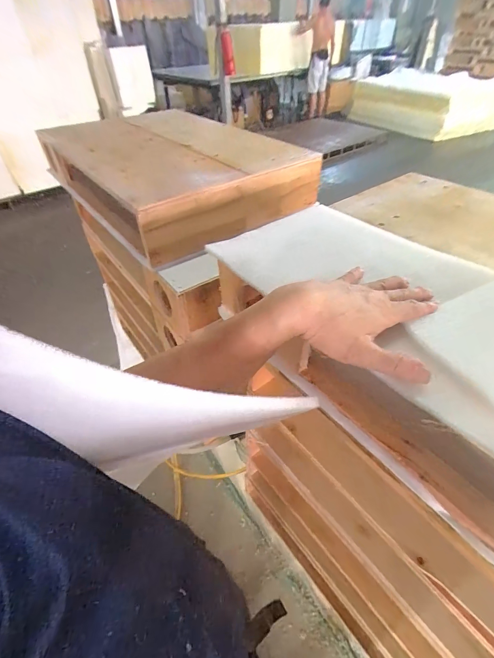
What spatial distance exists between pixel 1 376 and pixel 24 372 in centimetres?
1.7

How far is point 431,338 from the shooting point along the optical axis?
276 mm

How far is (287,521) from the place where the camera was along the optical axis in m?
0.730

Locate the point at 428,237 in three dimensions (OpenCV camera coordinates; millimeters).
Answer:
(247, -125, 428)

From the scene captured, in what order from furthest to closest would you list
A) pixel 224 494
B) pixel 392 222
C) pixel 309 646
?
pixel 224 494 → pixel 309 646 → pixel 392 222

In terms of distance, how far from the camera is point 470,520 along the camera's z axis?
28.4 centimetres

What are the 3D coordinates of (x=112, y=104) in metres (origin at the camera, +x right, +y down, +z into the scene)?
(-0.858, -1.438, 2.012)

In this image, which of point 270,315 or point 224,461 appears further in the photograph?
point 224,461

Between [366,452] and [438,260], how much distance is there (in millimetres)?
239

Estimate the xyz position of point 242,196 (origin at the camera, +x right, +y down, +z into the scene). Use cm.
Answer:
(-1.0, -27.7, 66.0)

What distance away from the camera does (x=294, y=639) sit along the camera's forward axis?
971 millimetres

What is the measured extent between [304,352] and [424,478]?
0.172 m

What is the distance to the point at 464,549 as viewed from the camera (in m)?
0.295

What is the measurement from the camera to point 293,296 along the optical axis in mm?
257

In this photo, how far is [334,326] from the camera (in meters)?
0.248

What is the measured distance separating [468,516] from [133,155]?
41.84 inches

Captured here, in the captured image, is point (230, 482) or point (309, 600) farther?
point (230, 482)

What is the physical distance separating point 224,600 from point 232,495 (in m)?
1.022

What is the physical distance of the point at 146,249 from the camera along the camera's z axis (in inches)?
24.11

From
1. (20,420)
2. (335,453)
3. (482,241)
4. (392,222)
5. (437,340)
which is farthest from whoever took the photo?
(335,453)

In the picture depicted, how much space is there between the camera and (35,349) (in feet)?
0.538

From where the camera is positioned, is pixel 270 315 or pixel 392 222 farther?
pixel 392 222

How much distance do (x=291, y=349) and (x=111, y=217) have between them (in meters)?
0.644
